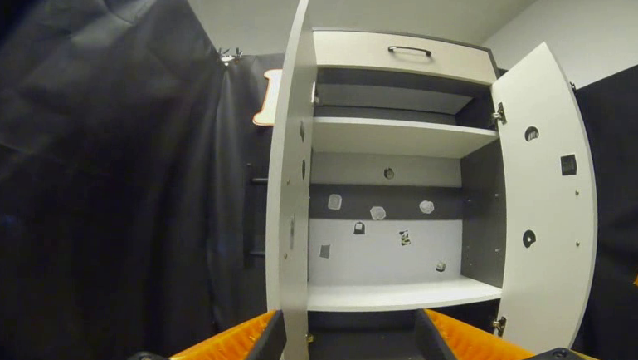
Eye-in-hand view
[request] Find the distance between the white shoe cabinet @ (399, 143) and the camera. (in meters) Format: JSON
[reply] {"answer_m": 0.699}
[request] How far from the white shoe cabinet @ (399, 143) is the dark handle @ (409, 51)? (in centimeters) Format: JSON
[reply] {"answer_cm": 28.9}
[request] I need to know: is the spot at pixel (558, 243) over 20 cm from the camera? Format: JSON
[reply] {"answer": true}
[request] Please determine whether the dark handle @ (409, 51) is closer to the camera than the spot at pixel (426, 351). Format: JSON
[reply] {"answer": false}
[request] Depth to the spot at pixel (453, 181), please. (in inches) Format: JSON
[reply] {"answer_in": 31.4}
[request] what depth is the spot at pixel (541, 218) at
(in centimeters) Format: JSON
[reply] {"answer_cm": 40.1}
